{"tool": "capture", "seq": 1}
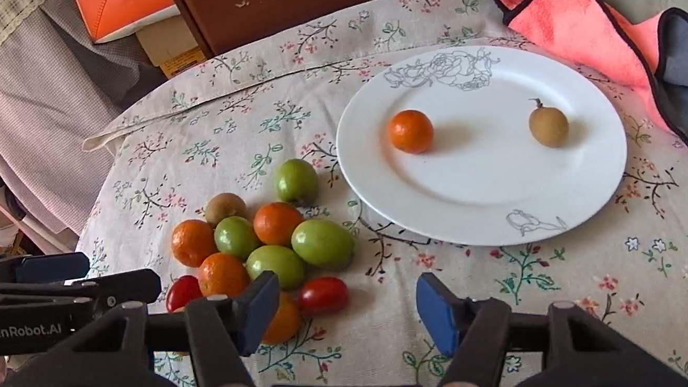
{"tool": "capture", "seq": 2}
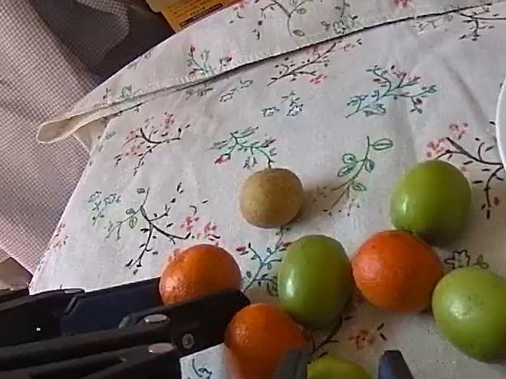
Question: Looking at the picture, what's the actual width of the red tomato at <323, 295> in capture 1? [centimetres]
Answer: 2

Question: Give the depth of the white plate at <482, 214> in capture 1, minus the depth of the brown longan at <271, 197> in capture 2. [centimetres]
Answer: -3

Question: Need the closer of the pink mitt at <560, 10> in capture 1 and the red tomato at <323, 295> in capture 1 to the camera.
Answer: red tomato

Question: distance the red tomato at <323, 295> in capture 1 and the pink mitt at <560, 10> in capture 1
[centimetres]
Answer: 32

